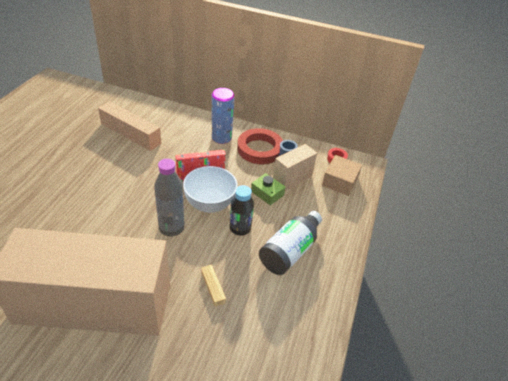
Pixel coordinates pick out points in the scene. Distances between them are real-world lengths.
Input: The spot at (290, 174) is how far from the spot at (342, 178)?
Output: 4.7 inches
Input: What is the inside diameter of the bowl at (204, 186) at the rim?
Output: 4.3 inches
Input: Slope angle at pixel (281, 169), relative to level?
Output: 90°
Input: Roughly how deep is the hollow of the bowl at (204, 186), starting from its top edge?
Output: 1.9 inches
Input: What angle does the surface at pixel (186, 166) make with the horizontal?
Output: 90°
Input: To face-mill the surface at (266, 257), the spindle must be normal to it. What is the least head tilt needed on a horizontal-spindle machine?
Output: 0°
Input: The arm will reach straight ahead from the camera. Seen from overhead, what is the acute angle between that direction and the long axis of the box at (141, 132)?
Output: 60°
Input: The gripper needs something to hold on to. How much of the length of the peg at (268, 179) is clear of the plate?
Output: 0.5 inches
